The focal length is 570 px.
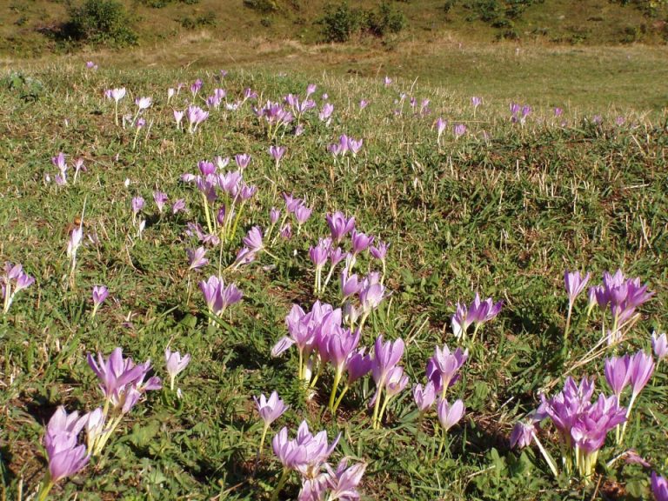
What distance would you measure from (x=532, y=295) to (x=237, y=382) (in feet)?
4.71

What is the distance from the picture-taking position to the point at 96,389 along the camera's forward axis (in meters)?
1.86

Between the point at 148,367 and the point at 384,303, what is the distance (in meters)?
1.18

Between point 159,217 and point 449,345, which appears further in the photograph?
point 159,217

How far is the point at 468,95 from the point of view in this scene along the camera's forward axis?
1188 centimetres

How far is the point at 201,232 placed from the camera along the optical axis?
305 centimetres

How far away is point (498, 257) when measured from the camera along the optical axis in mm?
3029

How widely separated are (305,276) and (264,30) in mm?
33773

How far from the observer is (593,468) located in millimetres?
1598

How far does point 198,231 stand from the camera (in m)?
3.00

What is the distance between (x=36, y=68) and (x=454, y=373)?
9186 millimetres

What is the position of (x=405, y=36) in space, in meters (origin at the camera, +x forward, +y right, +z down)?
(25.83, 3.24, -9.64)

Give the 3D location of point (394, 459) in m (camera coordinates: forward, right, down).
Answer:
(1.72, 0.18, 0.63)

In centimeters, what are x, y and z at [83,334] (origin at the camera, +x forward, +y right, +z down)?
(213, -93, 31)

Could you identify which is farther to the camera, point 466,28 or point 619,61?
point 466,28

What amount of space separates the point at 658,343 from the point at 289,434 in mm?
1266

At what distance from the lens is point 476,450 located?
1.78 metres

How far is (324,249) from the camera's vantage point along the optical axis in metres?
2.53

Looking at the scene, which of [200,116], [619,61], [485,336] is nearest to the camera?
[485,336]

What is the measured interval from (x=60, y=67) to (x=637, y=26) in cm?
2604

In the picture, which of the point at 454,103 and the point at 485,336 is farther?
the point at 454,103

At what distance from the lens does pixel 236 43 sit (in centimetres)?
2380

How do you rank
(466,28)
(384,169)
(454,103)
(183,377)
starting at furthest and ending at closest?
(466,28) > (454,103) > (384,169) > (183,377)
